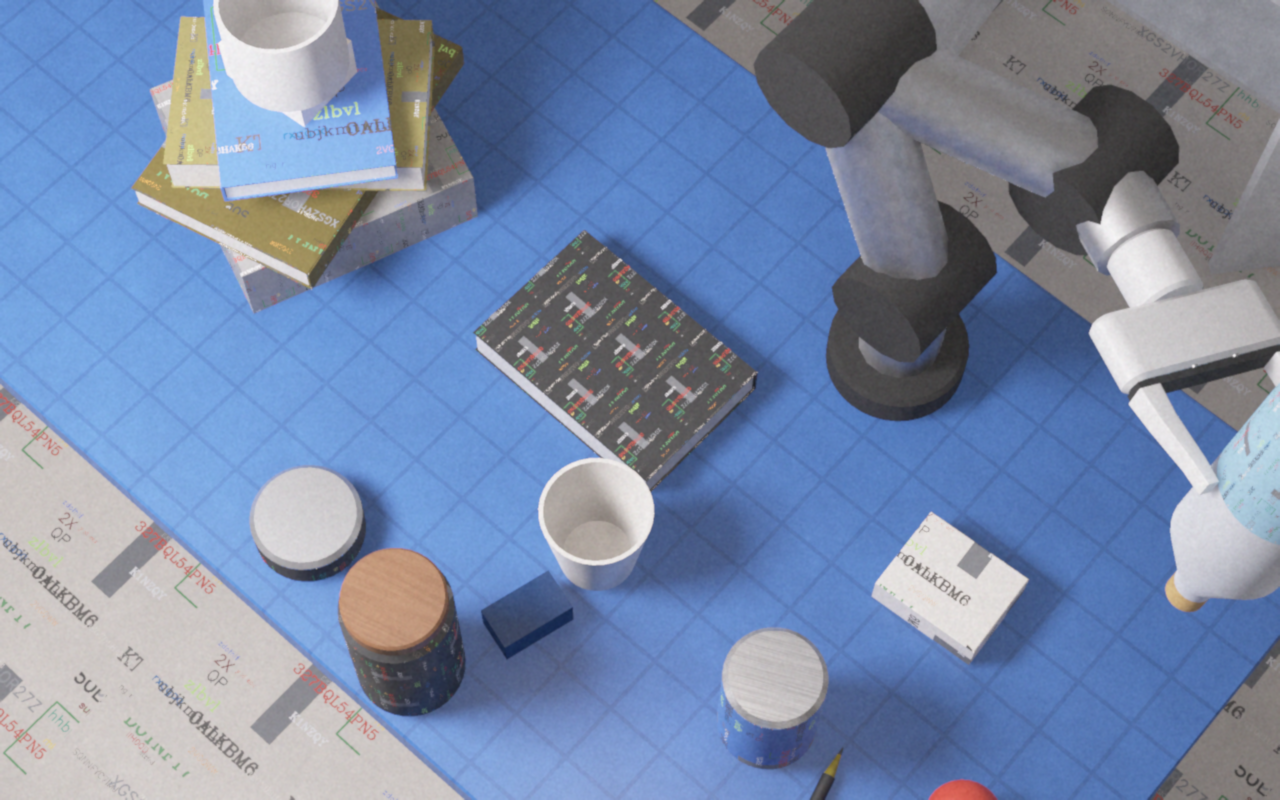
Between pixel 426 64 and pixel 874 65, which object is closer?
pixel 874 65

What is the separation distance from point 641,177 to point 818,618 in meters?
0.407

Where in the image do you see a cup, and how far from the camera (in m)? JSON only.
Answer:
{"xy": [596, 521], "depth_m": 1.726}

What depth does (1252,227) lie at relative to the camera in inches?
97.39

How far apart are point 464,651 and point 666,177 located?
0.443 meters

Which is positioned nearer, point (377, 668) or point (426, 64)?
point (377, 668)

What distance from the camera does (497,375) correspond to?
1783mm

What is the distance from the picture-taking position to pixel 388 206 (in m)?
1.774

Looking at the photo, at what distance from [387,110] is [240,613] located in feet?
2.752

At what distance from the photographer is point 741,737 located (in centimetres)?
159.5

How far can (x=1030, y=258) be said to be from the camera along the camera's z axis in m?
2.576

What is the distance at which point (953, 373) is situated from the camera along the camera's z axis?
1.747 m

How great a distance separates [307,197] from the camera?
1748 mm

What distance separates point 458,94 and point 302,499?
1.307 ft

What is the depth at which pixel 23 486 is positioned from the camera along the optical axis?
2.448 metres

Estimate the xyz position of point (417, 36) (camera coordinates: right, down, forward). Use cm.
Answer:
(-17.5, -28.6, 176.9)

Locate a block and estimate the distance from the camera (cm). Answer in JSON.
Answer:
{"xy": [527, 614], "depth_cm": 166.8}

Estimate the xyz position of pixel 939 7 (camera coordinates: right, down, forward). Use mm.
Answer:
(329, -431, 2470)

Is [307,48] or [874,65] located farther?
[307,48]
